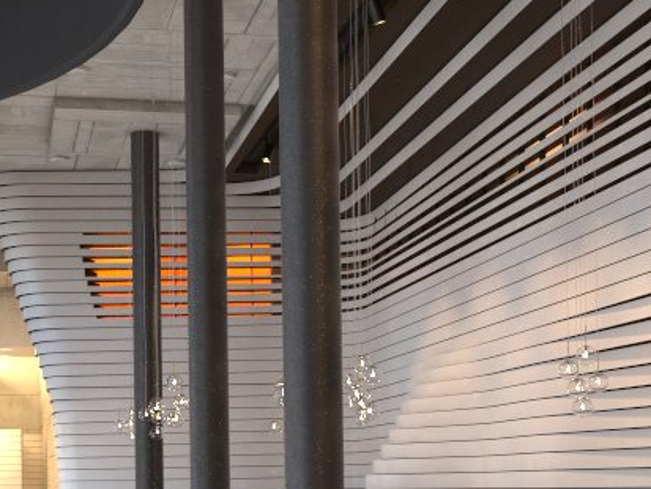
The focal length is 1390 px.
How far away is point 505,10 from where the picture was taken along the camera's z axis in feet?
44.3

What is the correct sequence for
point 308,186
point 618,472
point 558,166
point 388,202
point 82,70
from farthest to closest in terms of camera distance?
point 388,202
point 82,70
point 558,166
point 618,472
point 308,186

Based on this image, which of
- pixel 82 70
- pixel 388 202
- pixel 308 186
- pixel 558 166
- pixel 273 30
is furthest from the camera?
pixel 388 202

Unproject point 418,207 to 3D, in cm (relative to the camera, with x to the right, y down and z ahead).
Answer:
(122, -47, 1866)

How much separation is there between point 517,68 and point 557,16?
3.80ft

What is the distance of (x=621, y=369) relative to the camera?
41.5ft

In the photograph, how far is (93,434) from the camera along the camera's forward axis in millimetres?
21177

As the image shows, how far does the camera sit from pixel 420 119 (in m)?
16.7

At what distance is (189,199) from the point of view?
520 inches

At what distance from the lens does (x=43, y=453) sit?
38451mm

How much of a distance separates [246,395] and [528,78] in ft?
27.4

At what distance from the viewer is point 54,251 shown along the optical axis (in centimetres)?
2131

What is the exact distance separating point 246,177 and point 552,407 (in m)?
8.63

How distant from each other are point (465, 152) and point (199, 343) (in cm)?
522

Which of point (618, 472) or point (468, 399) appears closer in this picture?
point (618, 472)

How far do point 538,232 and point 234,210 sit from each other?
27.0 ft

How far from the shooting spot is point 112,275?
22.7 m

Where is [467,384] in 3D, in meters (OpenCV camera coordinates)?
(1.62, 1.58, 15.82)

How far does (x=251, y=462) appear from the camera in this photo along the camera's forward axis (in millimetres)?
20991

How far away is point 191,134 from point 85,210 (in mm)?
8471

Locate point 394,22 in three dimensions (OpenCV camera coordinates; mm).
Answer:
(689, -2185, 14484)

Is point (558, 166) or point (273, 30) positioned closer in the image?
point (558, 166)

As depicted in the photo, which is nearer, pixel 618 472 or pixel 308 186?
pixel 308 186
